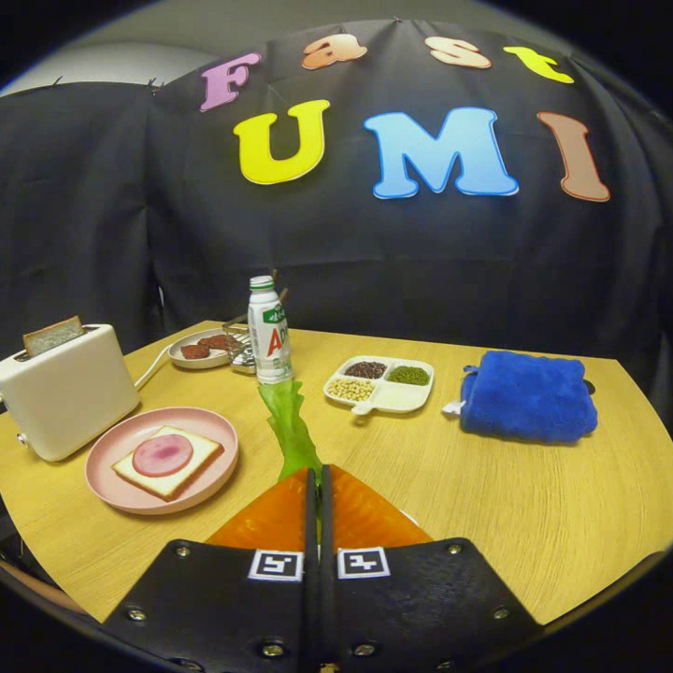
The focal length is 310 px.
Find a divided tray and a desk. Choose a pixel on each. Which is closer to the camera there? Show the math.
Divided tray: at (380, 383), depth: about 48.0 cm
Desk: at (519, 494), depth: about 23.2 cm
Comparison: 23.2 < 48.0
Answer: desk
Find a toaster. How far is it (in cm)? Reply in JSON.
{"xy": [67, 391], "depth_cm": 32.5}
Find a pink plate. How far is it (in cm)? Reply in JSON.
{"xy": [112, 481], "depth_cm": 27.2}
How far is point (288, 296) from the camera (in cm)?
86.8
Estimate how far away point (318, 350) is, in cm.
69.7
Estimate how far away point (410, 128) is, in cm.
54.4
